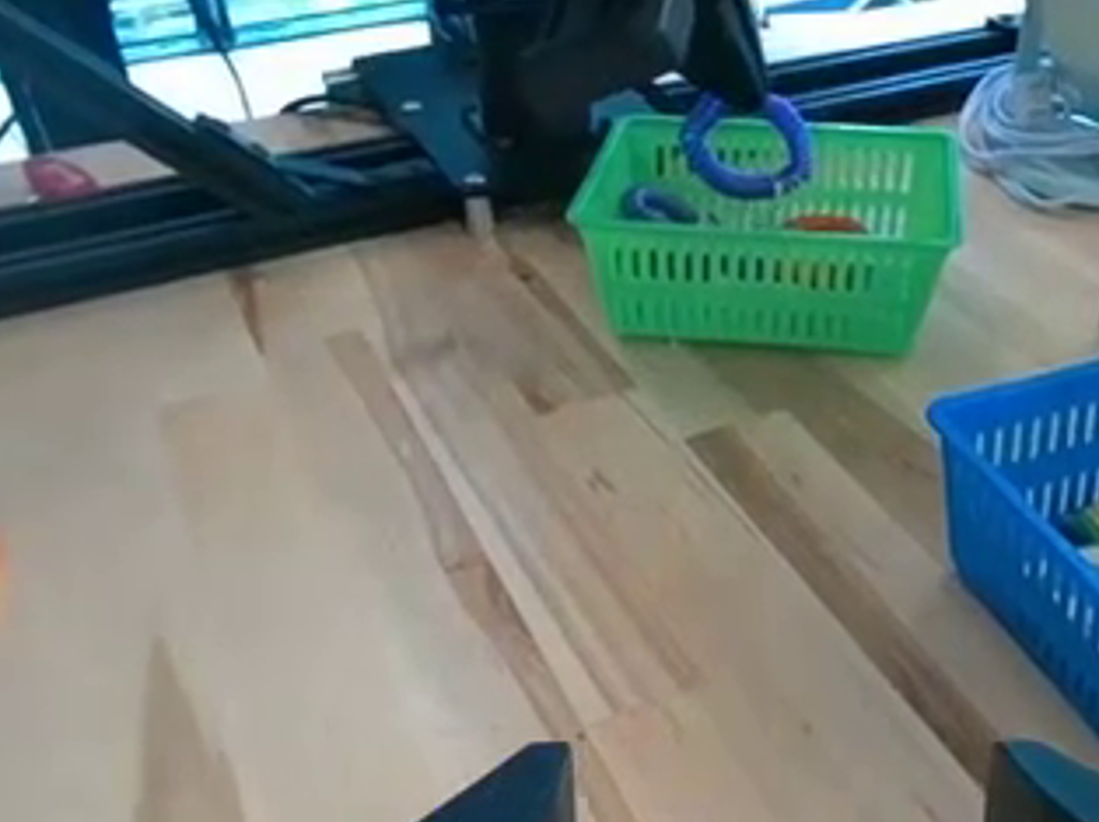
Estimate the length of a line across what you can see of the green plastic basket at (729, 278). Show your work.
Physical size: about 14.7 cm
Edges: (575, 224), (956, 244)
Size in pixels = sqrt((956 - 575)^2 + (244 - 224)^2) = 382 px
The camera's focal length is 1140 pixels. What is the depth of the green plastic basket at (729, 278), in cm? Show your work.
Distance = focal length * physical size / size in pixels = 1140 * 14.7 / 382 = 43.9 cm
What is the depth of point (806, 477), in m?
0.41
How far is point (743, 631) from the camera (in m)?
0.35
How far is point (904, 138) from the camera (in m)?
0.50
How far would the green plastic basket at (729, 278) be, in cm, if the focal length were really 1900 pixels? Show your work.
Distance = focal length * physical size / size in pixels = 1900 * 14.7 / 382 = 73.1 cm
